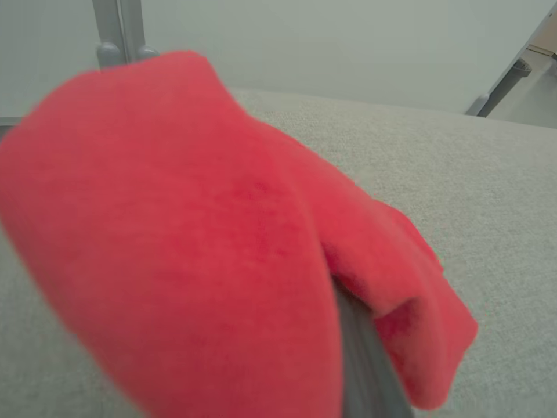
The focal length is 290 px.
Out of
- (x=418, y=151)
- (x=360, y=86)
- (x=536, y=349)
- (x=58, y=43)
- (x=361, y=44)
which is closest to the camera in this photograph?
(x=536, y=349)

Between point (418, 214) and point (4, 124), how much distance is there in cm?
77.6

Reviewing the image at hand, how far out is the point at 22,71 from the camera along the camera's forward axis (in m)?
0.53

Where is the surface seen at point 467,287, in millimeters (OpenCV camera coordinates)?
(133, 55, 190)

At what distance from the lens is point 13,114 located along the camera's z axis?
0.58m

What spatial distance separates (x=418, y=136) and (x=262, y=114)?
17.5 centimetres

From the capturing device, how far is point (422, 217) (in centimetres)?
22.5

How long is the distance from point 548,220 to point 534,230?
35 millimetres

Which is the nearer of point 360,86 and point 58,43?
point 58,43

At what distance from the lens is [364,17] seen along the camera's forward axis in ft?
1.98

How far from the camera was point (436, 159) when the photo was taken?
28.5 centimetres

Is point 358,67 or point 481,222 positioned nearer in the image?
point 481,222

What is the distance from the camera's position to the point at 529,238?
235mm

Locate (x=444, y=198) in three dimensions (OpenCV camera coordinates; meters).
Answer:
(0.150, -0.009, 0.247)

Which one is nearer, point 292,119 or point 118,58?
point 292,119

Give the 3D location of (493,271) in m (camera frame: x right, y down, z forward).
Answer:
(0.163, 0.048, 0.203)

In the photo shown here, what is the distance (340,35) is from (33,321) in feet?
2.30

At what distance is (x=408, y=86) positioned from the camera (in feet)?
2.55

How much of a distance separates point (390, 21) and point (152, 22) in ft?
1.65

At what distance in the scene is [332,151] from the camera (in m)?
0.26

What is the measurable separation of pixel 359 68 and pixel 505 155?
0.47 meters

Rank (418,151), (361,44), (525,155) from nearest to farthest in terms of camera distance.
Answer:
(418,151) < (525,155) < (361,44)

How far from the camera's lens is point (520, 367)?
0.531 feet
